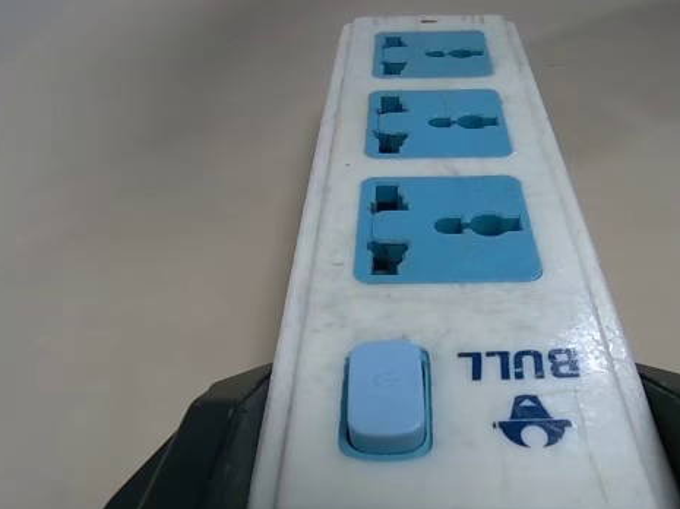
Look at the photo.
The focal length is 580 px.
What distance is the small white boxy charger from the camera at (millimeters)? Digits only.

75

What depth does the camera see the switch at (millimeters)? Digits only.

75

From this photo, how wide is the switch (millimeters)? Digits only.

10

